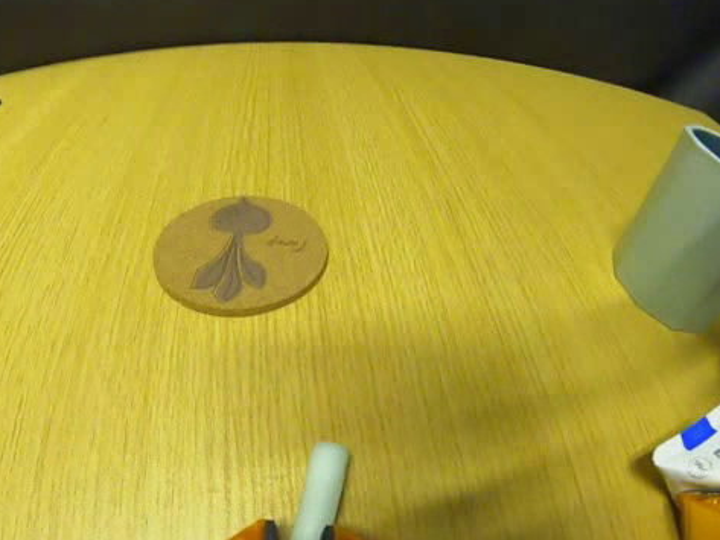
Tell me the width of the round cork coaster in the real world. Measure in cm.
Width-wise, the round cork coaster comes in at 8 cm.
